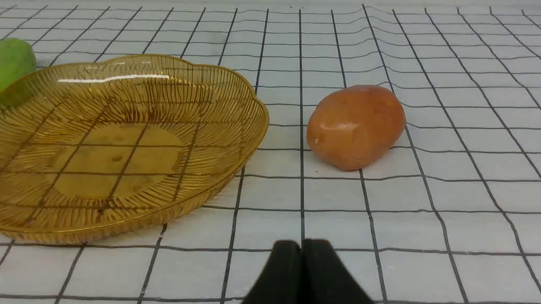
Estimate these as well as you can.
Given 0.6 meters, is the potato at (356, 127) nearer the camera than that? Yes.
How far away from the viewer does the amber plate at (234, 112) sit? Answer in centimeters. The camera is 42.8 centimeters from the amber plate at (234, 112).
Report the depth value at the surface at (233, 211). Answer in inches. I'd say 13.5 inches.
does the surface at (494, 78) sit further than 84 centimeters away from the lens No.
